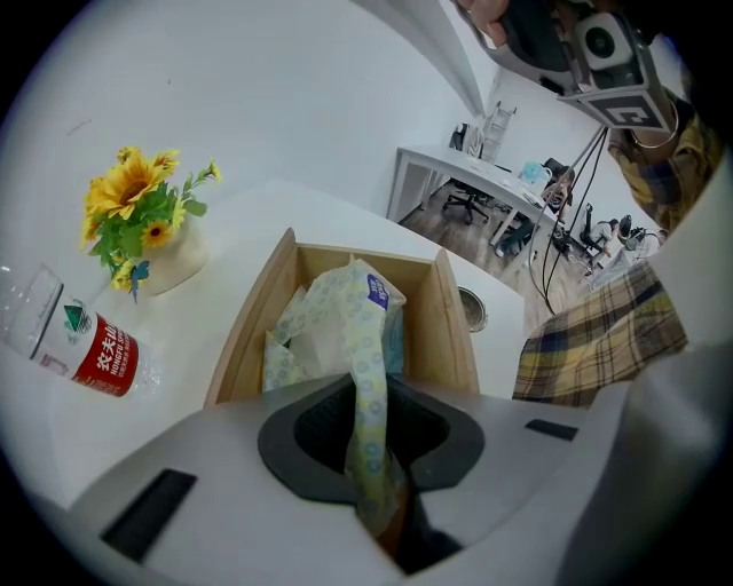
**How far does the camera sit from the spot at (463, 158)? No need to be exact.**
0.94 metres

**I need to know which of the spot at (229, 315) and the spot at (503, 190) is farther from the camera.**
the spot at (503, 190)

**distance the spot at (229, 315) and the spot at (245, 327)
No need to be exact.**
0.13 metres

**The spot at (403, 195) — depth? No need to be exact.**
1.27 metres

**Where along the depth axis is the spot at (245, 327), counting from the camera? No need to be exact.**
0.08 metres

